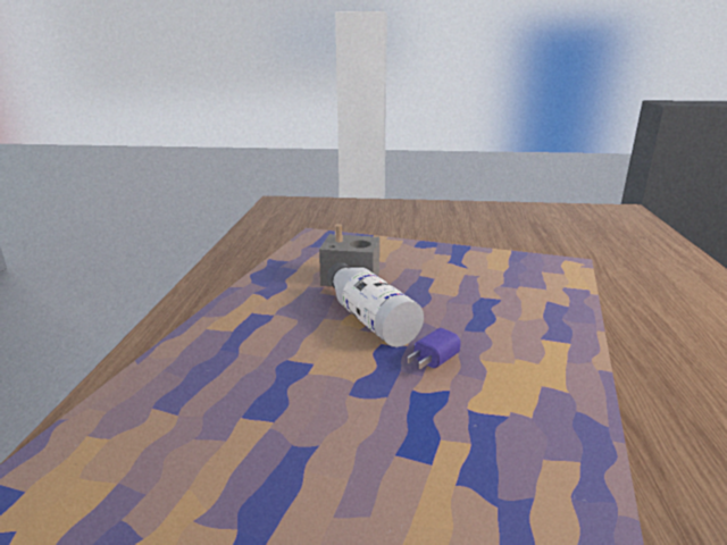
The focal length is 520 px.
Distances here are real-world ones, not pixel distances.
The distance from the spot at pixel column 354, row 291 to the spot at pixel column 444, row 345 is 112 mm.
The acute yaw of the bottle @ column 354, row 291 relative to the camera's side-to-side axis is 60°.
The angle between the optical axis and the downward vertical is 66°.
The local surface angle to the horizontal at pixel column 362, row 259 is 90°.
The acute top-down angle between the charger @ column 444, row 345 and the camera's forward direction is 44°.
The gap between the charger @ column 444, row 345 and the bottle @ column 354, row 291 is 16 mm.
